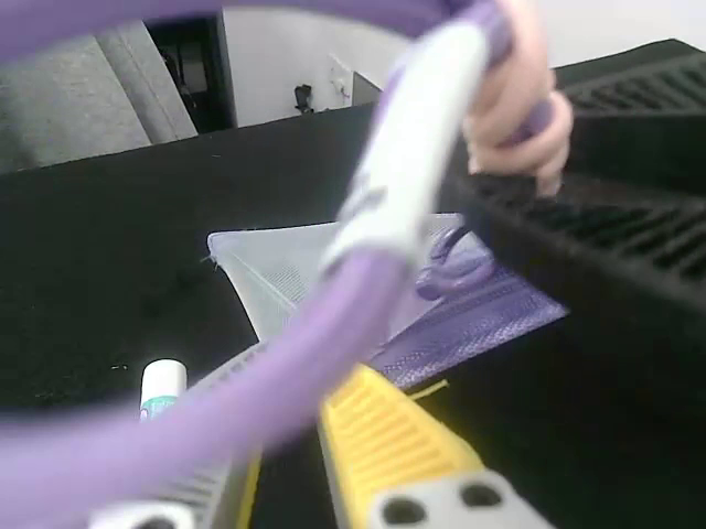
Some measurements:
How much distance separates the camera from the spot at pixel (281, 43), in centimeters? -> 156
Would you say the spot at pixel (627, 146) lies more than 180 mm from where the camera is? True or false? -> False
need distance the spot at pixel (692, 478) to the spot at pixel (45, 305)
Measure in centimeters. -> 34
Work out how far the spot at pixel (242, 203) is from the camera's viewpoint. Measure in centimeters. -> 37
